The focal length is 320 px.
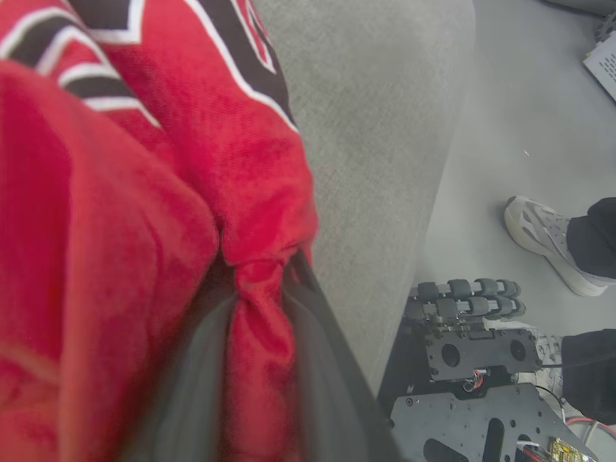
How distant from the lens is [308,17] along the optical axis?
0.585 ft

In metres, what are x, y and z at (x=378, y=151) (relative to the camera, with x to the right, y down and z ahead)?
(0.038, -0.045, 0.179)

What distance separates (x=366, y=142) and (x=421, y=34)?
11.8cm

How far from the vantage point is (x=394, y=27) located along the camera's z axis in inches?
8.39

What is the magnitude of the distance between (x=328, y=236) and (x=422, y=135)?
0.108 metres

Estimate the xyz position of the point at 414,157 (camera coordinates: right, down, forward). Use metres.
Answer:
(0.064, -0.045, 0.198)

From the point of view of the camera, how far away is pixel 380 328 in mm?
157

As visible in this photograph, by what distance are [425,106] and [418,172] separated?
4.9 cm

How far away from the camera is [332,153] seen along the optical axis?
0.516ft

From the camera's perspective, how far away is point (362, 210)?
164 millimetres

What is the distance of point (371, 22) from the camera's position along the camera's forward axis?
0.204 m

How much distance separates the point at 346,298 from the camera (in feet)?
0.488

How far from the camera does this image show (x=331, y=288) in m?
0.144

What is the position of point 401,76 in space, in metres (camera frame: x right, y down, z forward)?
(0.059, -0.098, 0.203)

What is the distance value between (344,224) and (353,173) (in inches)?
1.12

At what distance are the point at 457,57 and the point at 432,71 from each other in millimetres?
44

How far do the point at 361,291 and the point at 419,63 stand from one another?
6.42 inches

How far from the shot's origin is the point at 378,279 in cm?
16.3
